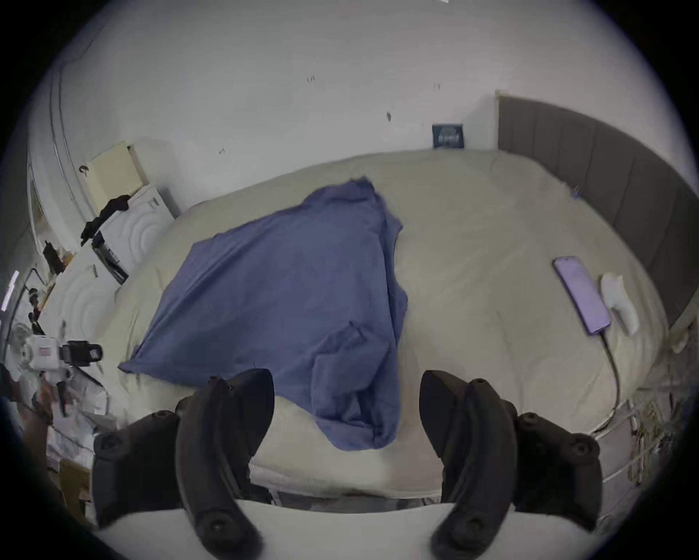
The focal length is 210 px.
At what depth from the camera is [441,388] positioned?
88mm

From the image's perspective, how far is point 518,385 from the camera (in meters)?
0.178

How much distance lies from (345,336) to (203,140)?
142.7cm

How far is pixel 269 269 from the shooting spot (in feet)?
1.318

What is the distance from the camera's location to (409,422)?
0.191 metres

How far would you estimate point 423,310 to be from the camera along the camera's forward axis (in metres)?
0.281

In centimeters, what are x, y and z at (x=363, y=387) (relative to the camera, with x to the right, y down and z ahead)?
(1.4, 10.9, 19.5)

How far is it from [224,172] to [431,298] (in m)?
1.375

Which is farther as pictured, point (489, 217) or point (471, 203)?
point (471, 203)

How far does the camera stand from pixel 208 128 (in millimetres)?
820

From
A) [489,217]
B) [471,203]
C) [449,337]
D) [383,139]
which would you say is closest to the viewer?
[449,337]

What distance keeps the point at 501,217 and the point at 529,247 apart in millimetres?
104

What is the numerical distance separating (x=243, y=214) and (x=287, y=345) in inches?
23.87

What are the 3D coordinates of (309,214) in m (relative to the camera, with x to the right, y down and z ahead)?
(-0.103, -0.168, 0.508)

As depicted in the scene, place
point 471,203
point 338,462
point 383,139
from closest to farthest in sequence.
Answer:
point 338,462, point 471,203, point 383,139

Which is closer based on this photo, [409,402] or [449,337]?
[409,402]

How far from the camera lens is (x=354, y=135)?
90.1 cm

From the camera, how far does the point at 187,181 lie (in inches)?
41.76

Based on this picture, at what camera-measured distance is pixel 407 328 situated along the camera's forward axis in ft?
0.883

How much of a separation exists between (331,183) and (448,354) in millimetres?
652

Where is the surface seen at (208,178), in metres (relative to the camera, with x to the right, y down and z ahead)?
(-0.934, -0.675, 1.061)

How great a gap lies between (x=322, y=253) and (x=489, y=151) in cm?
96.5

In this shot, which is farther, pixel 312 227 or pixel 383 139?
pixel 383 139
